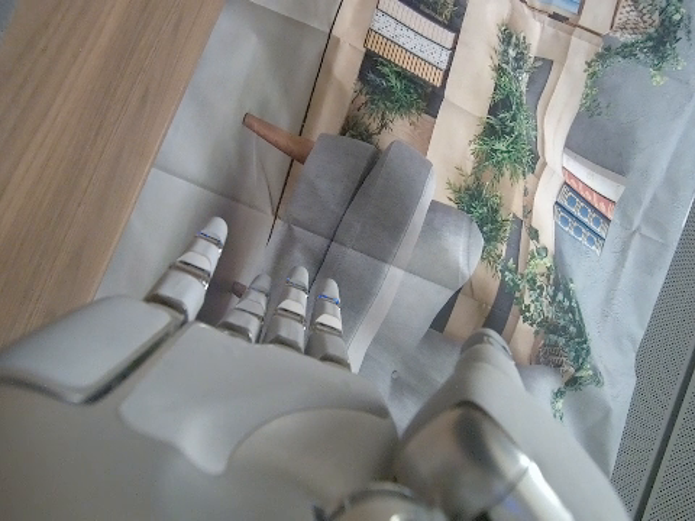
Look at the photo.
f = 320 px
Taking depth into account, pixel column 336, row 187 and pixel column 332, row 34 are 19 cm apart.
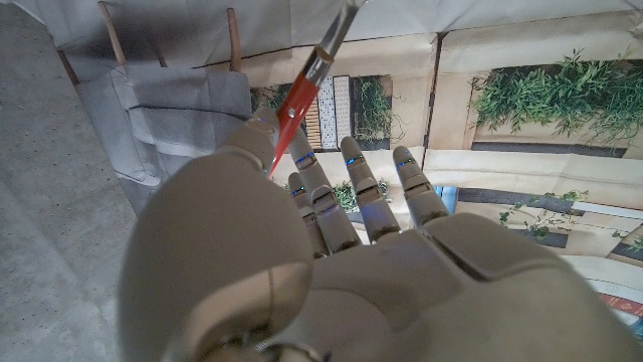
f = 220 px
Taking depth into account, pixel column 500, row 194 and pixel column 388, row 156 are 24 cm apart.
